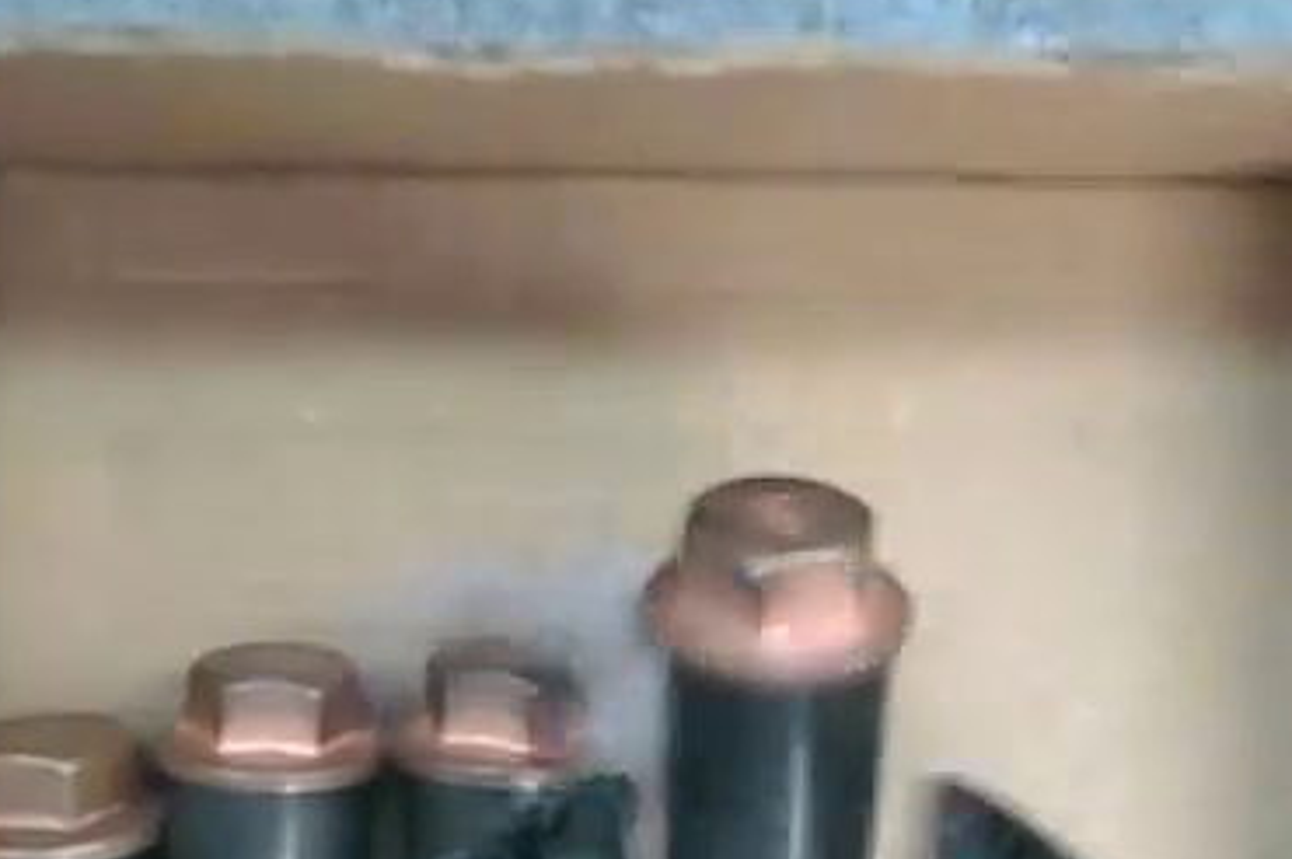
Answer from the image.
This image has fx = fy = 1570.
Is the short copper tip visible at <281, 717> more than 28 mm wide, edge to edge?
No
